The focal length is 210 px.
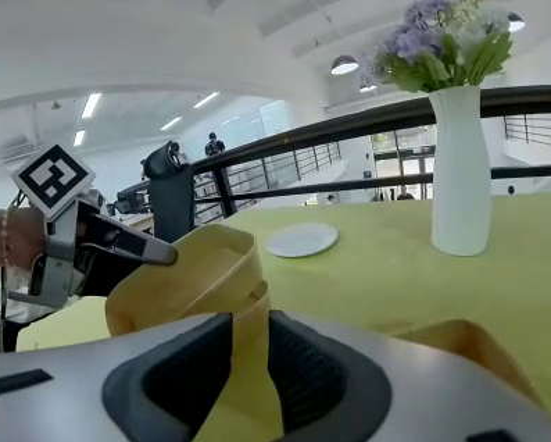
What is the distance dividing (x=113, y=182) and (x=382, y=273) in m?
5.180

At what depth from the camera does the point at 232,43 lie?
2.990 metres

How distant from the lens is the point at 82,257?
16.8 centimetres

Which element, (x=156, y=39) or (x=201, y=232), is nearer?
(x=201, y=232)

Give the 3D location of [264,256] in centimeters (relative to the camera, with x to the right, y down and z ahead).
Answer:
(-2.2, 7.2, 42.0)

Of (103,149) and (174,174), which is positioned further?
(103,149)

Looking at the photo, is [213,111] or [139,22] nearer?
[139,22]

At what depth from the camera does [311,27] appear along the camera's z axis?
11.128 ft

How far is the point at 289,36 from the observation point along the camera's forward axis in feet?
11.910

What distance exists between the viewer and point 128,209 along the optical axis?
1.940 metres

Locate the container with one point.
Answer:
[479,355]

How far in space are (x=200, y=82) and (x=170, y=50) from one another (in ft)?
2.115

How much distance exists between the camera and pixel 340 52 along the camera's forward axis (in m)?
4.146

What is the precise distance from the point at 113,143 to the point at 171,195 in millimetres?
4350

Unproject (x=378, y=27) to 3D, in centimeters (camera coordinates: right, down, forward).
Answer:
(241.5, -416.2, 336.8)

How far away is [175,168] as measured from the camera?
94.5cm

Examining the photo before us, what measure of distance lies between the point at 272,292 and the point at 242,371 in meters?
0.131

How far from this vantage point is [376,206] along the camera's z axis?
1.746ft
